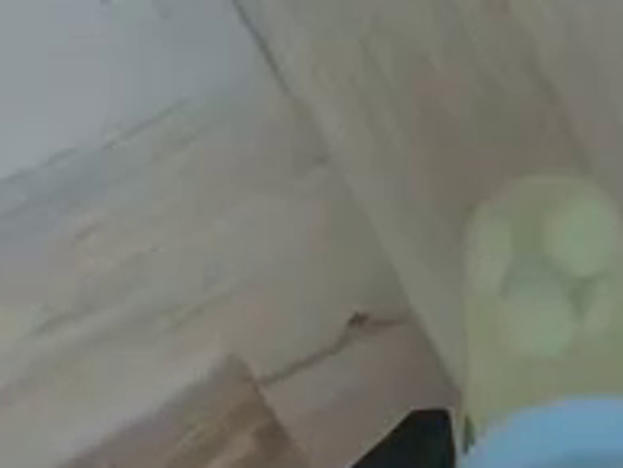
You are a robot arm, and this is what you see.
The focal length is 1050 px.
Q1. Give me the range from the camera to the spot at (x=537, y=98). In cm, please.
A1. 14.6

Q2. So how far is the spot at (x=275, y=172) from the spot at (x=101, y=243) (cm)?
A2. 3.4

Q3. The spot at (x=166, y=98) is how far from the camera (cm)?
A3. 19.1

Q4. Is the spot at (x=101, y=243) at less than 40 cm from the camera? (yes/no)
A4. Yes.

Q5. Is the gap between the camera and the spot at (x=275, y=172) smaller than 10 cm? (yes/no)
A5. No.

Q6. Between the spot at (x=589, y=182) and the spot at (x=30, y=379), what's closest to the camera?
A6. spot at (x=589, y=182)

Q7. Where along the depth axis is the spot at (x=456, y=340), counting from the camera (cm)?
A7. 15.3

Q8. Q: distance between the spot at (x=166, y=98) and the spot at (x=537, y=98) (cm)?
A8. 7.3

